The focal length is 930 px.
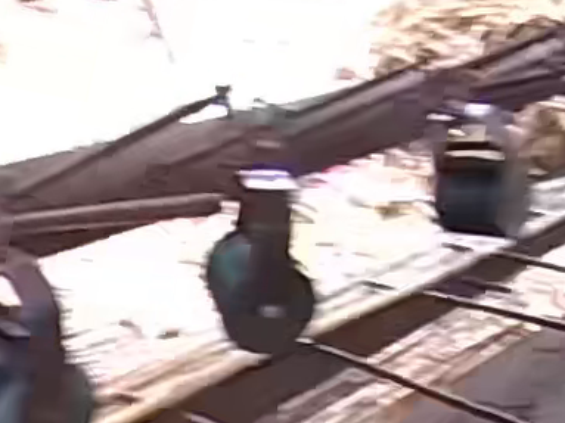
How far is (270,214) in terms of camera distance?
40.8 cm

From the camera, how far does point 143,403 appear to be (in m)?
0.673

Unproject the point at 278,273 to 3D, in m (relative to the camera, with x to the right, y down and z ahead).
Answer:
(-0.002, 0.027, 0.408)

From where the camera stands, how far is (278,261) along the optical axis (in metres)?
0.407

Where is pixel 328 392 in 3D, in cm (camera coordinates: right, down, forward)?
(5.7, 22.6, 114.6)

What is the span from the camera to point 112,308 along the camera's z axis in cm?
104.2

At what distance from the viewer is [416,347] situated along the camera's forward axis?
4.112 feet

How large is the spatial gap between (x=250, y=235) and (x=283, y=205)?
0.021 meters

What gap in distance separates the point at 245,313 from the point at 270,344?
0.73 inches

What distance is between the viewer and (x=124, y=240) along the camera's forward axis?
104.9 centimetres

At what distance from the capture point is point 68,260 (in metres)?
1.045

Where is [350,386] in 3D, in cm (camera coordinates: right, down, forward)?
(8.4, 21.8, 114.4)

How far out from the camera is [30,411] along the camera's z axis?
312 mm

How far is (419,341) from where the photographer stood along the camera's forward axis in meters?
1.248
